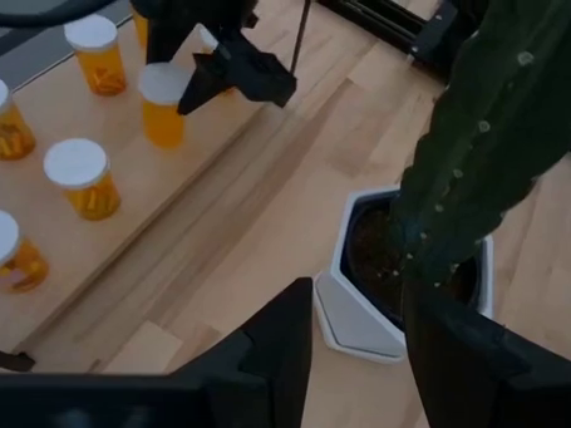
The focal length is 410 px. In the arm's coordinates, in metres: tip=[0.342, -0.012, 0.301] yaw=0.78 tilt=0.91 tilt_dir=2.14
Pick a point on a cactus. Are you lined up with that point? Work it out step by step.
Cactus: at (533, 64)
Going straight down, the gripper lands at: (253, 420)
Gap right in the image ≈ 0.068 m
Gap up in the image ≈ 0.096 m
Image right, in the arm's axes = (cos(yaw), sin(yaw)) = (cos(0.78), sin(0.78)) = (0.711, 0.703)
Image up, in the arm's axes = (-sin(yaw), cos(yaw)) = (-0.703, 0.711)
Move = gap right * image right + gap up * image up = 0.068 * (0.711, 0.703) + 0.096 * (-0.703, 0.711) = (-0.019, 0.116) m
Target = tip + move = (0.342, -0.012) + (-0.019, 0.116) = (0.323, 0.104) m
Length of the move = sqrt((-0.019)^2 + 0.116^2) = 0.118 m
Lined up (within 0.02 m)? 0.118 >= 0.02, so no
